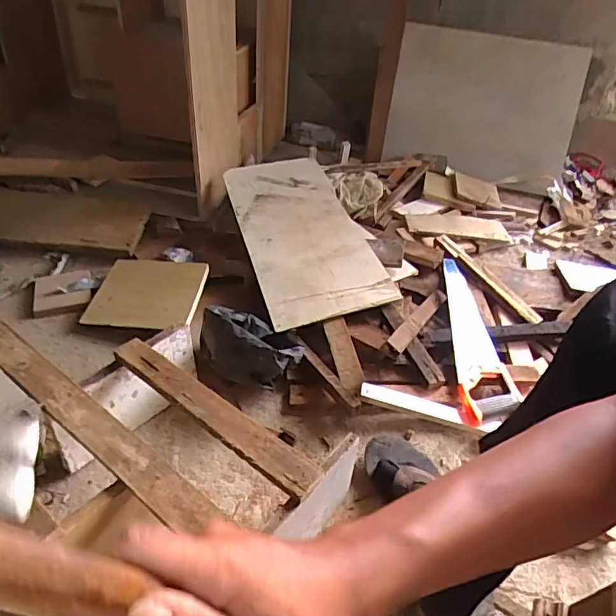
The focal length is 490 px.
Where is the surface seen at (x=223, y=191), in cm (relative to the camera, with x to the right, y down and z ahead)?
(-22.9, -31.6, 133.6)

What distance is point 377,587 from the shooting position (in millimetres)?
260

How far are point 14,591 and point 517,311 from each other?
1020 mm

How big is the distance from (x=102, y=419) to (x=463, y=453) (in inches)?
23.13

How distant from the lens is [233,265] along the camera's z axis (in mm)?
1133

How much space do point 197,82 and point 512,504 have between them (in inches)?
47.79

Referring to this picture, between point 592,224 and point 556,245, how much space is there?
0.22 m

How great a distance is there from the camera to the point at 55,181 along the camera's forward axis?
53.30 inches

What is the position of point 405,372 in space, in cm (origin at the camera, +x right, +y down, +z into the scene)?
(18.9, 12.5, 94.9)

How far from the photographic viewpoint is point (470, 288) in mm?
1115

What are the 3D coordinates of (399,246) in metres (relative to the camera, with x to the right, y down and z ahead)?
(0.217, -0.145, 1.161)

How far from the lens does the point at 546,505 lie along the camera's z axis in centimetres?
30.5

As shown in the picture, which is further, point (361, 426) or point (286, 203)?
point (286, 203)

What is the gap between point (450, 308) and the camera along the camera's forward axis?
1187mm

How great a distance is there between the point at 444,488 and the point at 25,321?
967 mm

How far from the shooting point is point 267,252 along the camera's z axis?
3.647ft

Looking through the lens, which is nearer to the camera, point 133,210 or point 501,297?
point 501,297

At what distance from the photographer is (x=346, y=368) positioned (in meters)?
0.92

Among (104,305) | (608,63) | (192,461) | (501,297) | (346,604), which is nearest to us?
(346,604)

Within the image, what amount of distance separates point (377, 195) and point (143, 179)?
0.66 m

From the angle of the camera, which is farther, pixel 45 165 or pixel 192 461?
pixel 45 165

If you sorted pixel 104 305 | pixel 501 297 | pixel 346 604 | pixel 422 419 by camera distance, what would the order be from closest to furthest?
pixel 346 604 → pixel 422 419 → pixel 104 305 → pixel 501 297

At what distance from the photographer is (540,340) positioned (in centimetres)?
104.5
